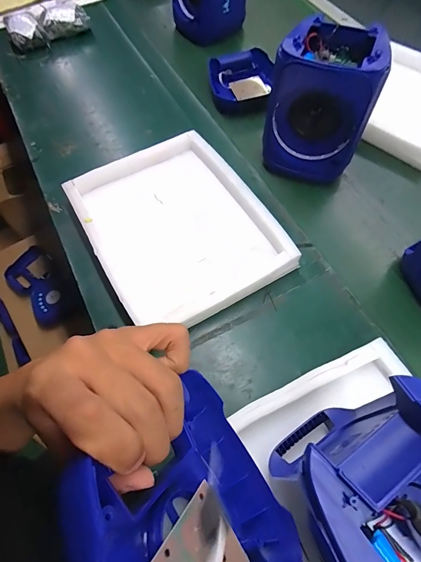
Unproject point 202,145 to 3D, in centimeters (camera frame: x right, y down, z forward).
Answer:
(-1.5, -26.5, 66.3)

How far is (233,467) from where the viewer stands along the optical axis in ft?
0.894

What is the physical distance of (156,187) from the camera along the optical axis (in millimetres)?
646

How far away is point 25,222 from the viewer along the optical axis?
4.338ft

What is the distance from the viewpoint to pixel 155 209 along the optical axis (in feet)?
2.029

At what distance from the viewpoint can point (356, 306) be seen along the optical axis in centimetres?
55.1

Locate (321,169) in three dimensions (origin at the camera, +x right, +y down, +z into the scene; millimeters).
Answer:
(214, -214, 653)

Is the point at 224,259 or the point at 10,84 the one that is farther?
the point at 10,84

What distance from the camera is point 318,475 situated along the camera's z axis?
24.2 cm

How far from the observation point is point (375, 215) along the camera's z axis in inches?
25.76

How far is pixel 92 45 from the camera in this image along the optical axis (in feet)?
3.129

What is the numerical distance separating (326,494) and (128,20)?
51.55 inches

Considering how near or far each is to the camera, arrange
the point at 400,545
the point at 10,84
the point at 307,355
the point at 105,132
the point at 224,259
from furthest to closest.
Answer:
the point at 10,84
the point at 105,132
the point at 224,259
the point at 307,355
the point at 400,545

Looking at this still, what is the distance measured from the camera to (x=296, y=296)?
56.5 centimetres

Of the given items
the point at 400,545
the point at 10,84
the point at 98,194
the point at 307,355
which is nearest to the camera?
the point at 400,545

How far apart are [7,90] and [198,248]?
670 millimetres

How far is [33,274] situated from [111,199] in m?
0.854

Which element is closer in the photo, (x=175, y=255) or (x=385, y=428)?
(x=385, y=428)

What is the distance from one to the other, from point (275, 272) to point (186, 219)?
0.198 meters

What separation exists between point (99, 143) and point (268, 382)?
1.974 feet

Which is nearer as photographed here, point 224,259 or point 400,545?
point 400,545

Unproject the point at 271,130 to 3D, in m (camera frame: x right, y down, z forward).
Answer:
(0.114, -0.281, 0.638)

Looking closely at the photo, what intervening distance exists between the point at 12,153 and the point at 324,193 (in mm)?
1255
